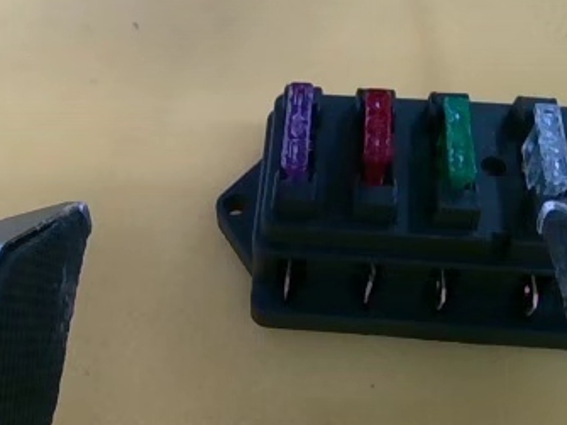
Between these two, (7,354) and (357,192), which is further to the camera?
(357,192)

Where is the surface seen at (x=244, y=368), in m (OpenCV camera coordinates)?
(-0.009, 0.033, 0.146)

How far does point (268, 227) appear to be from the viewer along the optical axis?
131mm

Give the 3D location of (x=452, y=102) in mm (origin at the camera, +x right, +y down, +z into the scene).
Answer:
(35, -23, 138)

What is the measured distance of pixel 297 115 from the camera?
13.7 centimetres

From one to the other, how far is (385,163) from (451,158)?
0.01m

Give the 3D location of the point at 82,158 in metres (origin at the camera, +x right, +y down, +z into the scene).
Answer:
(-0.053, -0.014, 0.172)

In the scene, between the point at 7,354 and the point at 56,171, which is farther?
the point at 56,171

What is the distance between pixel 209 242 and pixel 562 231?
8.5 cm

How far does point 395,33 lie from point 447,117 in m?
0.07

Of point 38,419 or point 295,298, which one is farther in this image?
point 295,298

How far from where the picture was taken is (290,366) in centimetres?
14.6

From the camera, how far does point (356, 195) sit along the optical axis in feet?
0.43

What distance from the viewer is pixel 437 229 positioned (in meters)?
0.13

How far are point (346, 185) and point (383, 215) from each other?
0.42 inches

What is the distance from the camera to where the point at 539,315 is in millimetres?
141

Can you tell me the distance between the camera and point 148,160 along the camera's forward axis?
0.563 ft

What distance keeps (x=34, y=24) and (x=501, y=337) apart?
0.521 ft

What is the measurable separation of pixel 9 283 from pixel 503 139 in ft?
0.35

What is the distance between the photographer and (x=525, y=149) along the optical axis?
0.449ft

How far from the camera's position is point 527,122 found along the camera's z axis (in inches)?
5.44
